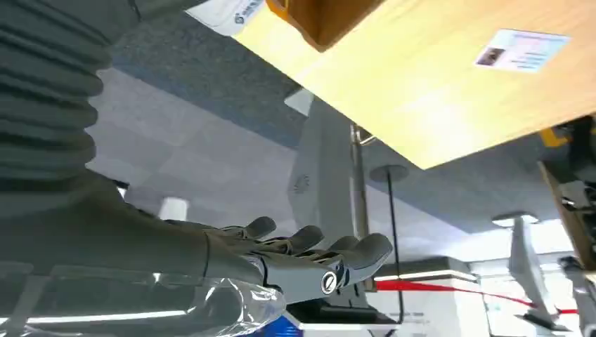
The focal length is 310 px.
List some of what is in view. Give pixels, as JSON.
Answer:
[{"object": "card", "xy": [523, 51]}]

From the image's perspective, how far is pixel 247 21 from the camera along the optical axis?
0.287 metres
